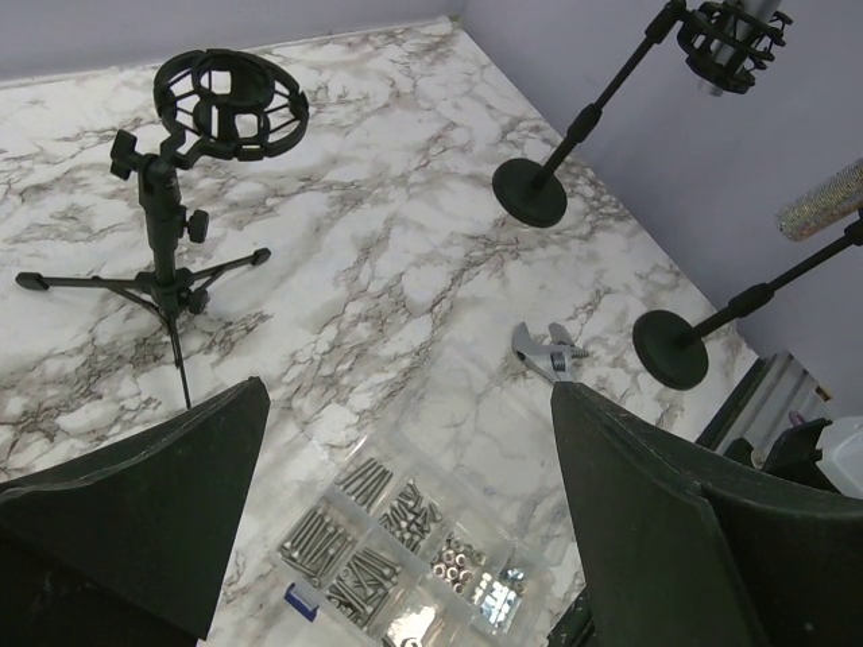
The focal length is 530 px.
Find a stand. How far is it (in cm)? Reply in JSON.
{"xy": [669, 347], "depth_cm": 66.7}
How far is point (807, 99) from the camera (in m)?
0.620
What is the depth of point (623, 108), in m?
0.771
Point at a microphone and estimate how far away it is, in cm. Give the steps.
Location: (834, 198)
Endpoints: (816, 187), (837, 220)
Span in the image = √((837 - 816)² + (220 - 187)²) = 39 px
Real span ≈ 3.7 cm
Depth = focal length · real span / span in the image = 530 · 3.7 / 39 = 50.3 cm
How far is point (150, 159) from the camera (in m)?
0.292
